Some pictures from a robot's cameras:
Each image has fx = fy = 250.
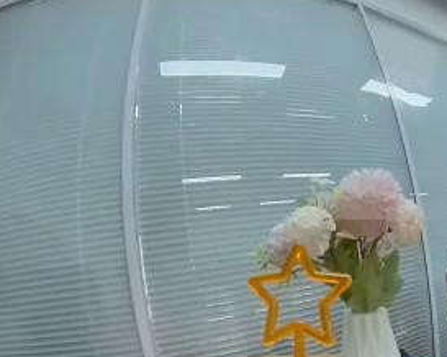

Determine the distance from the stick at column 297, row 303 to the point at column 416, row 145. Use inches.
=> Looks like 36.2 in.
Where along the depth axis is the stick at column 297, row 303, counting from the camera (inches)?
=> Maybe 27.3 in.
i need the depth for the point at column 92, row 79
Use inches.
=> Its depth is about 37.8 in.
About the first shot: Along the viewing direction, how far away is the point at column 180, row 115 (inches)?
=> 35.7 in, roughly.
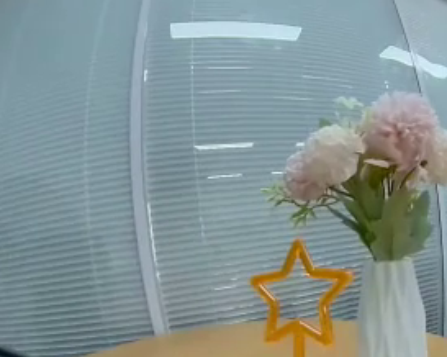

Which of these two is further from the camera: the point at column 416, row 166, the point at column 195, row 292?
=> The point at column 195, row 292 is further away.
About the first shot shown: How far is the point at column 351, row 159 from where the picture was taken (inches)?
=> Looks like 35.0 in.
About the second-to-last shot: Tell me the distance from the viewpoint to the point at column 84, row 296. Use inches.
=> Around 27.5 in.
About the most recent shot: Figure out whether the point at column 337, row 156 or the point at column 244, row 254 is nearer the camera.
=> The closer one is the point at column 337, row 156.
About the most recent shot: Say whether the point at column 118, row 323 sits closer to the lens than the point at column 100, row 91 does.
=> Yes
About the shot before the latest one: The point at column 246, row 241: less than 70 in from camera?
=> Yes
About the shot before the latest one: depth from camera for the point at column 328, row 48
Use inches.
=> Roughly 42.8 in.
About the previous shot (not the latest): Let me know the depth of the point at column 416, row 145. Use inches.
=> The point at column 416, row 145 sits about 37.2 in away.
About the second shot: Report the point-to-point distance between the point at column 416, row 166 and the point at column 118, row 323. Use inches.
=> My estimate is 32.8 in.
